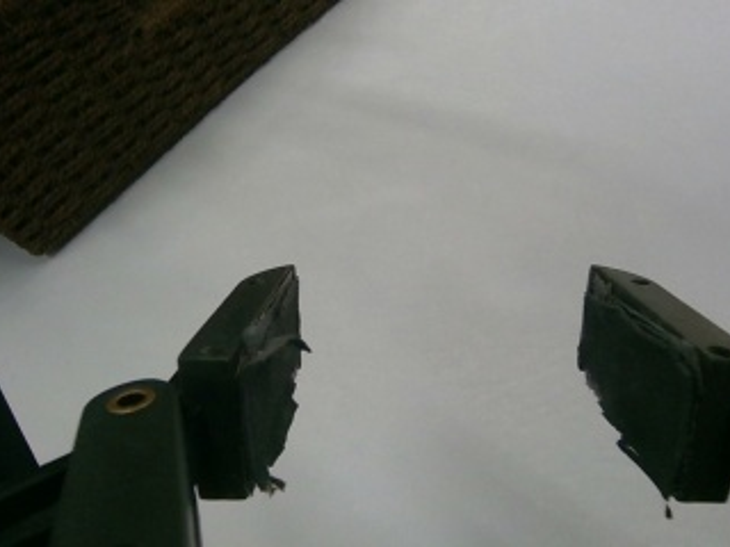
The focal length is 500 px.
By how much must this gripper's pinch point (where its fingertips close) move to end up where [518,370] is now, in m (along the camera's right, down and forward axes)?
(0.044, 0.031, 0.079)

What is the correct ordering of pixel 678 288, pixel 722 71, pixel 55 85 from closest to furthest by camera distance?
1. pixel 678 288
2. pixel 722 71
3. pixel 55 85

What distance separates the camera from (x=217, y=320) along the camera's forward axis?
0.082 metres

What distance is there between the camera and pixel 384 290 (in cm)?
23.3

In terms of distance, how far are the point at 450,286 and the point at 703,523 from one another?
0.124 metres

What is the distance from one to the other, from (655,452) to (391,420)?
5.22 inches

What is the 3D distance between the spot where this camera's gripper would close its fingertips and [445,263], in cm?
12.0

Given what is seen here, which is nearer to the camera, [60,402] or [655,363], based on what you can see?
[655,363]

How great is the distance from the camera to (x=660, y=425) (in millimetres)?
73

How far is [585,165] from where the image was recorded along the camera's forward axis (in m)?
0.231

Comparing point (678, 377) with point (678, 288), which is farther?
point (678, 288)

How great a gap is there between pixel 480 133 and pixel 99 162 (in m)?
0.243

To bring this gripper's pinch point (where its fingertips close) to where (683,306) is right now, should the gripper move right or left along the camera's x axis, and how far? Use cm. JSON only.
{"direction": "right", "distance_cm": 3.6}

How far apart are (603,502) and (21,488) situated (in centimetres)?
16.0

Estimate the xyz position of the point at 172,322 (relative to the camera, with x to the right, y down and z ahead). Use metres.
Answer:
(-0.102, 0.026, 0.271)

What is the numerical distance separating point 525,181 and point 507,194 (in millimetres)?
11

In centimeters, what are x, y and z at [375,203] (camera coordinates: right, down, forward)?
(0.6, -3.7, 26.6)

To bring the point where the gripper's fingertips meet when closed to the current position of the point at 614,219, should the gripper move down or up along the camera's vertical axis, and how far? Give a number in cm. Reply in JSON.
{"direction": "up", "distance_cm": 3.0}

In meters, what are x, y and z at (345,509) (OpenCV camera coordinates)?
(-0.007, 0.089, 0.187)

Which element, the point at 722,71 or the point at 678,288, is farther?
the point at 722,71

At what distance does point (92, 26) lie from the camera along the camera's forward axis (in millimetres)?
300

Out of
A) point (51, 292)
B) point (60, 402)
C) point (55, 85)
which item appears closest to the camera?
point (60, 402)

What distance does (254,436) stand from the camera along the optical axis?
7.5 centimetres

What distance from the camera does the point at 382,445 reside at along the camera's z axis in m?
0.195

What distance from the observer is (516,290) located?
0.684 feet

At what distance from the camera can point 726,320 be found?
17.2 centimetres

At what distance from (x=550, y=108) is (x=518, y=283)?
0.360 ft
